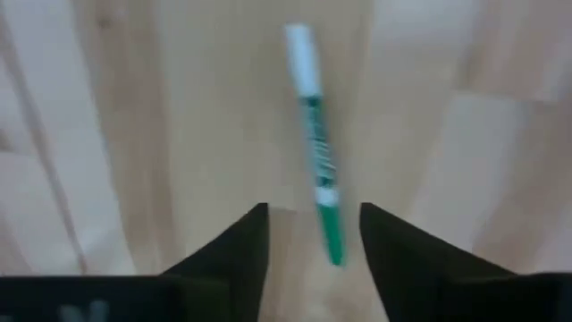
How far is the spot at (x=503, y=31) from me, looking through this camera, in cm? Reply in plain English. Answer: Close to 11.9 centimetres.
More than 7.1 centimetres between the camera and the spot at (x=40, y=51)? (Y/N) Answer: Y
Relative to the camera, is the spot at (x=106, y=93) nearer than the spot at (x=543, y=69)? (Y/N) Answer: N
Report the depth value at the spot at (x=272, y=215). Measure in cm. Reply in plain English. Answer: Roughly 17.5 centimetres from the viewpoint.
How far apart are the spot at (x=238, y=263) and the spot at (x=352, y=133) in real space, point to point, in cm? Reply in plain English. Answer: About 10.1 centimetres apart.
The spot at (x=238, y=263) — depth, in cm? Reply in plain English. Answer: Approximately 6.4 centimetres.
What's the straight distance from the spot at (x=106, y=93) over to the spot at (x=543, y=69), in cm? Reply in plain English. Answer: roughly 20.6 centimetres
